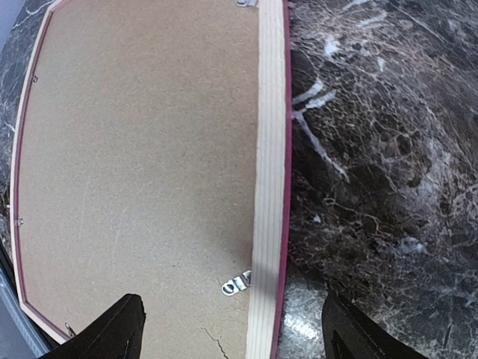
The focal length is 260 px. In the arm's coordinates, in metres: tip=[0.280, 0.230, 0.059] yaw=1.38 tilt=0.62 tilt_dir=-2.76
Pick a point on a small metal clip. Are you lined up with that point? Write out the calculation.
Small metal clip: at (240, 283)
Spot straight below the gripper: (255, 286)
Error right in the picture: about -0.012 m
Error up in the picture: about -0.003 m
Picture right, in the arm's axes = (cos(yaw), sin(yaw)) = (cos(1.38), sin(1.38)) = (0.190, 0.982)
Picture up, in the arm's axes = (-sin(yaw), cos(yaw)) = (-0.982, 0.190)
Move = error right * picture right + error up * picture up = -0.012 * (0.190, 0.982) + (-0.003) * (-0.982, 0.190) = (0.001, -0.012) m
Goal = tip + move = (0.280, 0.230) + (0.001, -0.012) = (0.281, 0.218) m
Length of the move = sqrt(0.001^2 + (-0.012)^2) = 0.012 m
Lined up (within 0.02 m)? 0.012 < 0.02, so yes
